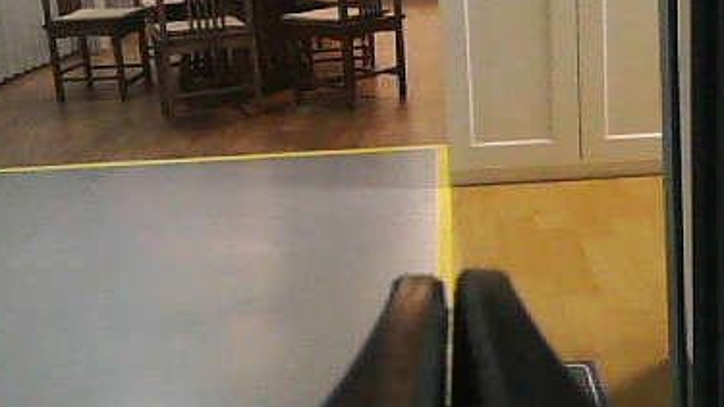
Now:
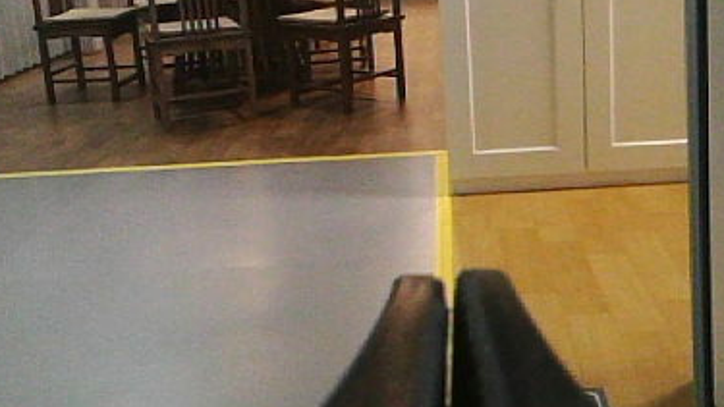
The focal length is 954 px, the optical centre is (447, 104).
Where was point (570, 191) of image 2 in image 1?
[565, 183]
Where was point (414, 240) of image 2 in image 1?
[415, 228]
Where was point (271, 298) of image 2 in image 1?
[278, 282]
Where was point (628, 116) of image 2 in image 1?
[620, 110]
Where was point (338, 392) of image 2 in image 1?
on the gripper
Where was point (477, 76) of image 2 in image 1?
[476, 71]
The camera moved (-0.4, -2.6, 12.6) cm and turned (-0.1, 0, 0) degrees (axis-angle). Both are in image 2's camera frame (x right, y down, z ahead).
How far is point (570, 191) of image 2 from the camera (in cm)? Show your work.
Match in image 1: (565, 183)
Lens distortion: small
Corrected for the turn = (565, 183) rotated by (0.1, 0, 0) degrees = (565, 181)
Parallax in y = 181 - 191 = -10 px
Pixels from centre = 181 - 104 = 77 px
Depth = (focal length * move down - pixels from centre * move ahead) / parallax = (954 * (-2.6) - 77 * 12.6) / (-10) = (-2480.4 - 970.2) / (-10) = -3450.6 / (-10) = 345.1 cm
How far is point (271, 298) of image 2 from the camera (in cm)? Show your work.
Match in image 1: (278, 282)
Lens distortion: small
Corrected for the turn = (278, 282) rotated by (0.1, 0, 0) degrees = (278, 280)
Parallax in y = 280 - 298 = -18 px
Pixels from centre = 280 - 104 = 176 px
Depth = (focal length * move down - pixels from centre * move ahead) / parallax = (954 * (-2.6) - 176 * 12.6) / (-18) = (-2480.4 - 2217.6) / (-18) = -4698 / (-18) = 261.0 cm
